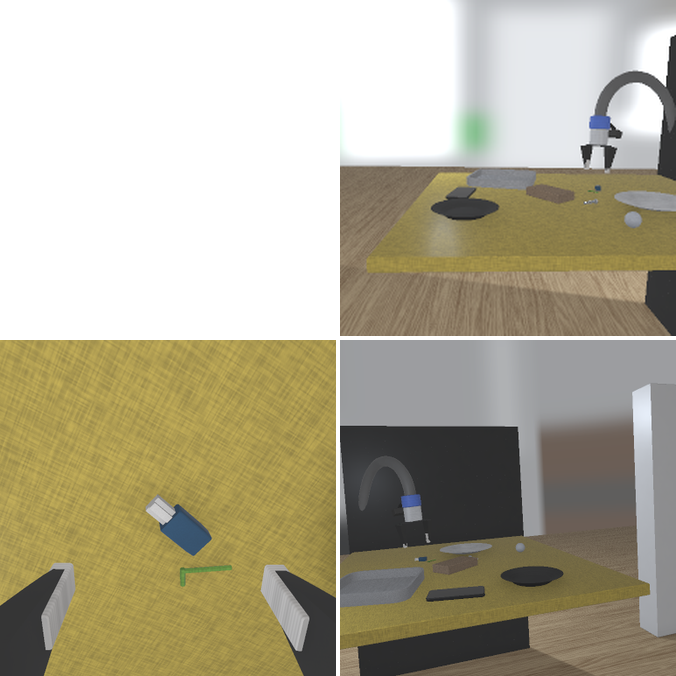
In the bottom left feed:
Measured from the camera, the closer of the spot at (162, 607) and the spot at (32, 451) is the spot at (32, 451).
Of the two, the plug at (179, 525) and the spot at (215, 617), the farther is the spot at (215, 617).
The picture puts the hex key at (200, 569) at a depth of twenty-one centimetres.
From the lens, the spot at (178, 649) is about twenty-four centimetres away.
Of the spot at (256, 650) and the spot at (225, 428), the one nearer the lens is the spot at (225, 428).
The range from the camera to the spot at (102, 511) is nineteen centimetres.
